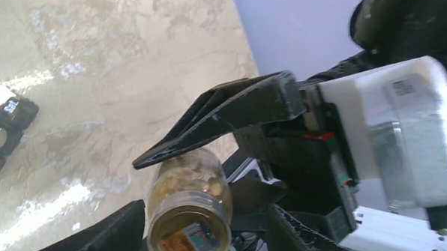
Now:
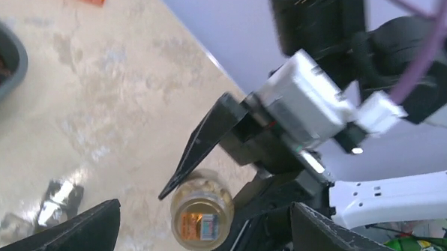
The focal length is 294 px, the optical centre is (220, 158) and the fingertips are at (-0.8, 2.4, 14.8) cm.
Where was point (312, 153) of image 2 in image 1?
[351, 185]
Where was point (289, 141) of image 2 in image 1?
[338, 166]
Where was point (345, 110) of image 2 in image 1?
out of view
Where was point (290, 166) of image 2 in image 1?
[316, 190]
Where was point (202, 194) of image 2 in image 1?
[204, 200]
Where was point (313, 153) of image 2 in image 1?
[351, 186]
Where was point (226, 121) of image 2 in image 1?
[271, 111]
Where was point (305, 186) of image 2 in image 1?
[333, 227]
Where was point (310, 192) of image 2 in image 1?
[335, 236]
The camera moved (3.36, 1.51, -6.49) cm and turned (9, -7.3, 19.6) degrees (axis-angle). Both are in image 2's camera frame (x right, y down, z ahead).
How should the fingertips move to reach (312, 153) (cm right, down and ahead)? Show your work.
In image 1: (351, 185)
Lens distortion: small
With the camera's turn undone = (351, 185) rotated by (-9, 7.3, -19.6) degrees = (411, 178)
Parallax in x = 411 - 312 = 99 px
Pixels from centre = 411 - 220 = 191 px
Depth = (focal length * move right - pixels from centre * move ahead) / parallax = (294 * 3.36 - 191 * (-6.49)) / 99 = (987.84 - (-1239.59)) / 99 = 2227.43 / 99 = 22.5 cm
Right of the camera = (x - centre x) * depth / focal length = (312 - 220) * 22.5 / 294 = 7.0 cm
Down from the camera = (y - centre y) * depth / focal length = (153 - 158) * 22.5 / 294 = -0.4 cm
Offset = (right, down, depth) - fingertips = (7.0, -0.4, 22.5) - (-0.8, 2.4, 14.8) = (7.8, -2.8, 7.7) cm
Between the fingers? no
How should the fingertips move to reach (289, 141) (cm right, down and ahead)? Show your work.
In image 1: (338, 166)
Lens distortion: small
With the camera's turn undone = (338, 166) rotated by (-9, 7.3, -19.6) degrees = (388, 164)
Parallax in x = 388 - 289 = 99 px
Pixels from centre = 388 - 220 = 168 px
Depth = (focal length * move right - pixels from centre * move ahead) / parallax = (294 * 3.36 - 168 * (-6.49)) / 99 = (987.84 - (-1090.32)) / 99 = 2078.16 / 99 = 21.0 cm
Right of the camera = (x - centre x) * depth / focal length = (289 - 220) * 21.0 / 294 = 4.9 cm
Down from the camera = (y - centre y) * depth / focal length = (141 - 158) * 21.0 / 294 = -1.2 cm
Offset = (right, down, depth) - fingertips = (4.9, -1.2, 21.0) - (-0.8, 2.4, 14.8) = (5.7, -3.6, 6.2) cm
Between the fingers? no
